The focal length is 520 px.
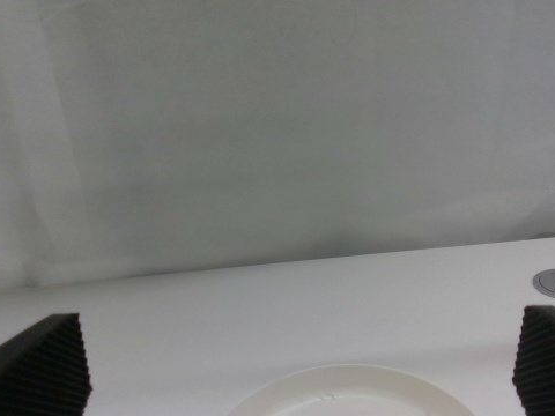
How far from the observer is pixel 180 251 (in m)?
0.635

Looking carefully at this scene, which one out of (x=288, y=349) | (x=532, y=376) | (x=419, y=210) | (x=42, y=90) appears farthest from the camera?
(x=419, y=210)

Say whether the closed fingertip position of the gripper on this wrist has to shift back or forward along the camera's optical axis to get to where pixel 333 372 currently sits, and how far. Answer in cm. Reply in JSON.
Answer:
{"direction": "forward", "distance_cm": 27.9}

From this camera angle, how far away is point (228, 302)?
1.819 ft

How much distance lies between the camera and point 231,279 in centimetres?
60.2

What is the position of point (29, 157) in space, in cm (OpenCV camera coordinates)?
(-27.8, -5.6, 58.7)

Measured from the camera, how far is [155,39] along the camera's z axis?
0.542 m

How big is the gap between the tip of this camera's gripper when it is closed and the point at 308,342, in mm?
361

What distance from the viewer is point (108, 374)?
0.462m

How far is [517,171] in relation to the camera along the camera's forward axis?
61.0 centimetres

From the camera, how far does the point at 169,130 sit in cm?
57.8

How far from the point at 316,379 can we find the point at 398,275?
0.197m

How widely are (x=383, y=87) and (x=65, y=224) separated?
399mm

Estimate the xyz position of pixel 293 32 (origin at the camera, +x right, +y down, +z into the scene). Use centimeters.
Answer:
(1.6, -18.1, 54.2)

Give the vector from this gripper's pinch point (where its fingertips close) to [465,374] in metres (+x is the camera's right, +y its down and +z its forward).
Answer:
(0.136, 0.095, 0.282)

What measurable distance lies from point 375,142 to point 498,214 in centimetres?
17.9

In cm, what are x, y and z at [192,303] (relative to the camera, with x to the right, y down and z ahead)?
(-9.1, 10.3, 56.2)

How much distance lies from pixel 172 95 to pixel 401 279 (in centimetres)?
31.3

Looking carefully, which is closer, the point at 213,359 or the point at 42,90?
the point at 213,359

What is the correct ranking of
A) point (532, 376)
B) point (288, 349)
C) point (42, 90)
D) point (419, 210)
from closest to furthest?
point (532, 376)
point (288, 349)
point (42, 90)
point (419, 210)

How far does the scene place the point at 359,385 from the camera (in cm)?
38.9

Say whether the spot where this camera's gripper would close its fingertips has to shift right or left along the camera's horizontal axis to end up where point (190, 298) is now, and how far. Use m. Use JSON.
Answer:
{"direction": "left", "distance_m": 0.103}

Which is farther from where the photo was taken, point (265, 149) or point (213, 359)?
point (265, 149)

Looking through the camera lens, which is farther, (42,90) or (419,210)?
(419,210)

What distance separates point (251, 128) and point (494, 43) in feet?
0.893

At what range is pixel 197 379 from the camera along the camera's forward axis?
1.439 ft

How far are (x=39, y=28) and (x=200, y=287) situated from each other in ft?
1.045
